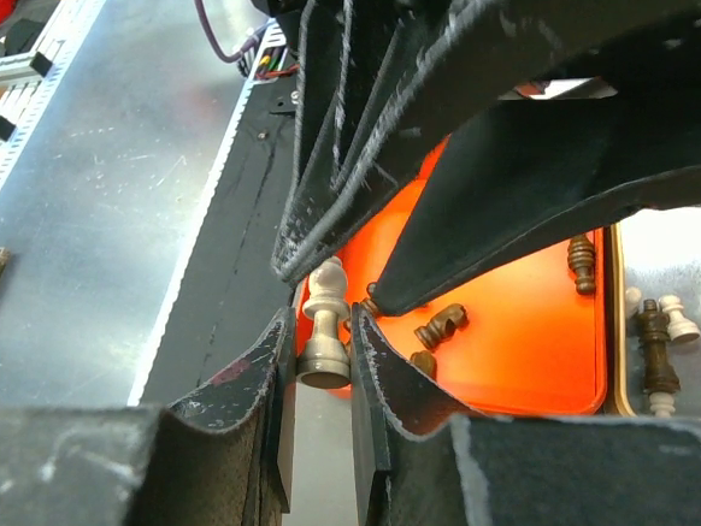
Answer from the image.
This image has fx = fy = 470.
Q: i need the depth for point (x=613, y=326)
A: 26.1 centimetres.
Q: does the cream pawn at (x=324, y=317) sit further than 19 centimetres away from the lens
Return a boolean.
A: False
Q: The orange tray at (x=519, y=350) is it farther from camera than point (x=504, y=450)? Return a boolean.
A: True
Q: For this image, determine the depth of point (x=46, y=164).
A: 58.6 centimetres.
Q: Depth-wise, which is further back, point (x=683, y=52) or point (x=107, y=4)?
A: Point (x=107, y=4).
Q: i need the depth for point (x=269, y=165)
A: 45.8 centimetres.
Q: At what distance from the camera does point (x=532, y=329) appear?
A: 31.6 centimetres.
